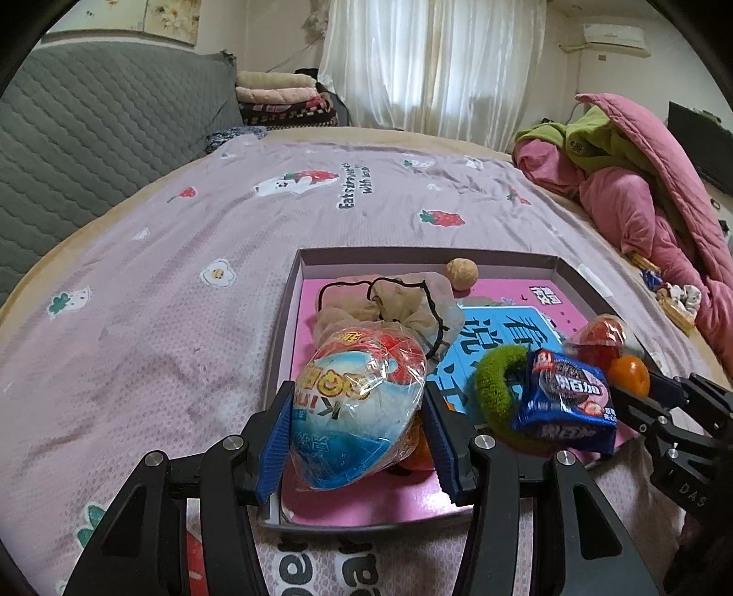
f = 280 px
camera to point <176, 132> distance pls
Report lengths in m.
approximately 0.698m

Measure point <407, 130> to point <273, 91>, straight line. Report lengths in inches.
approximately 56.1in

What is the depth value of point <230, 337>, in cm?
approximately 19.8cm

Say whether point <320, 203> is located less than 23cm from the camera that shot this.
no

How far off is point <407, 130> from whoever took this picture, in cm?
approximately 223.7cm

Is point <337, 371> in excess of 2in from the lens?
yes

